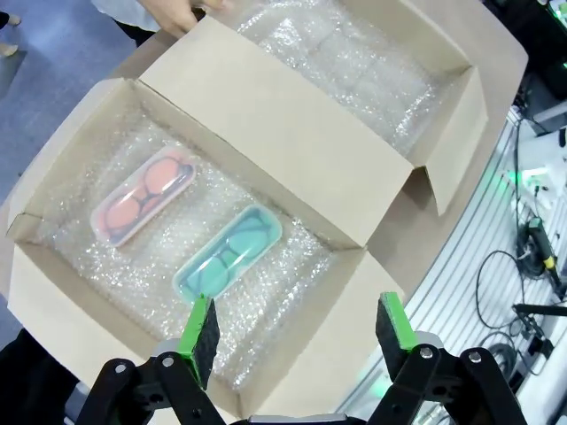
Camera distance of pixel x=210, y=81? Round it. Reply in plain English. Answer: Close to 37 cm.
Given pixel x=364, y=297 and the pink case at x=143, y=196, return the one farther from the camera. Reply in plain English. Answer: The pink case at x=143, y=196 is further.
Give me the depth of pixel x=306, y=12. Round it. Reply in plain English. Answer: 46 cm.
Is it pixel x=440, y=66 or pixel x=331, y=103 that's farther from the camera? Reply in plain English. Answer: It would be pixel x=440, y=66.
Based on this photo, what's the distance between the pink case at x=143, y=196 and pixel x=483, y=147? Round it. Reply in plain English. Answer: ~60 cm
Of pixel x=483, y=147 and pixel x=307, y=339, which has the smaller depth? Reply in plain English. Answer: Pixel x=307, y=339 is closest.
